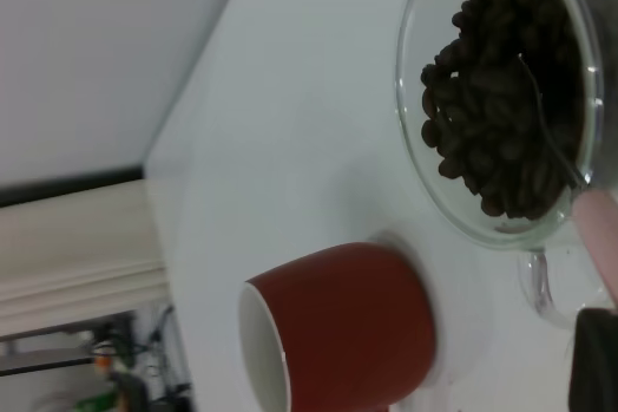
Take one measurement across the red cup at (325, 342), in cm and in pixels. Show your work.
True size ≈ 10.9 cm
Endpoints: (241, 342), (435, 342)
Apparent size = 435 - 241 = 194 px
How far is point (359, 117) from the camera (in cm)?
41.7
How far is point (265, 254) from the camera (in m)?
0.602
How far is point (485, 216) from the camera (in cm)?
21.1
